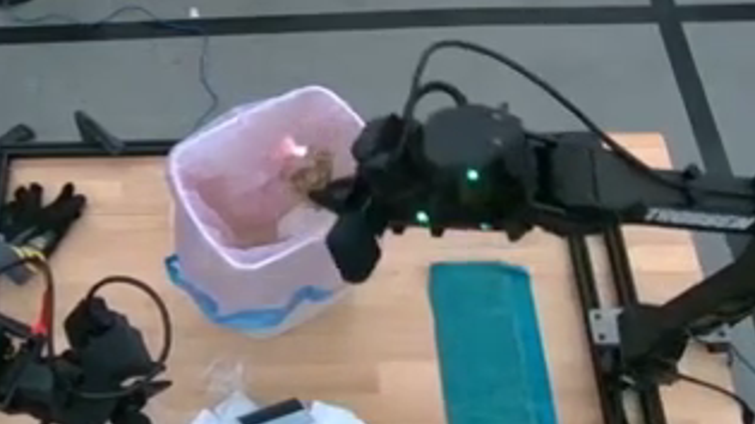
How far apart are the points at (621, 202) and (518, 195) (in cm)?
8.7
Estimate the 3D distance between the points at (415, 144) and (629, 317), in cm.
41.6
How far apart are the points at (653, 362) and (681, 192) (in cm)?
34.7
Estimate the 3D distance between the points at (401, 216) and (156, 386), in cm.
34.9
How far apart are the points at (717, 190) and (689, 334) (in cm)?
28.4
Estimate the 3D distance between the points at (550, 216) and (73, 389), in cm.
43.7
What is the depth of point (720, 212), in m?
0.629
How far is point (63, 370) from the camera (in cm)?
69.7
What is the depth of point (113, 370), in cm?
76.9
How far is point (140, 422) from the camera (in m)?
0.787
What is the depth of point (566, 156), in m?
0.636
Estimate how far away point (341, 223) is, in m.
0.672
